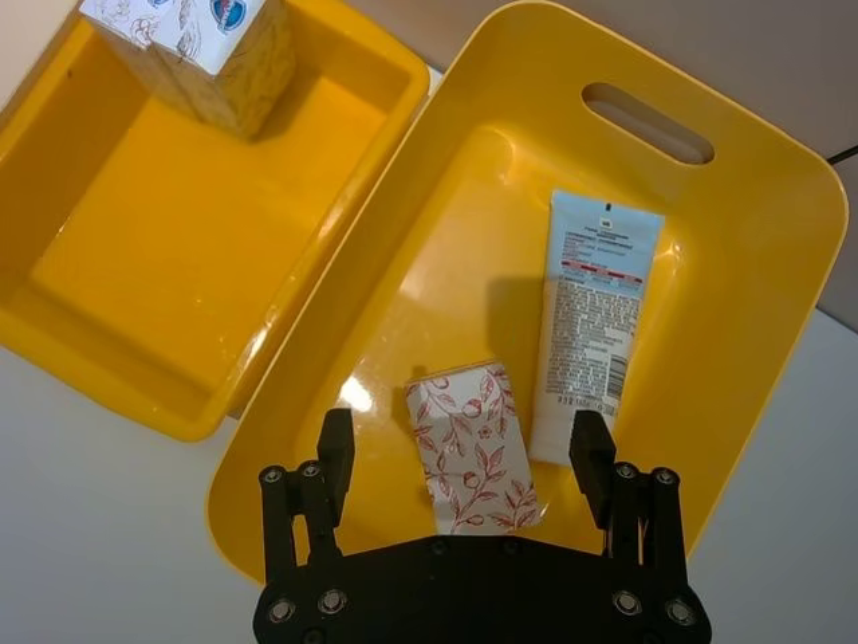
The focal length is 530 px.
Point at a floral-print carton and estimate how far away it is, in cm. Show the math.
Location: (471, 451)
Edges: (422, 466), (523, 441)
Size in pixels = √((523 - 422)² + (466 - 441)²) = 104 px
Real size ≈ 6.3 cm
Distance from the camera = focal length · real size / size in pixels = 530 · 6.3 / 104 = 32.1 cm
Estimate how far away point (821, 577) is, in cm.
34.8
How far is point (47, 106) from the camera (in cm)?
27.8
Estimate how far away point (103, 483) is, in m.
0.336
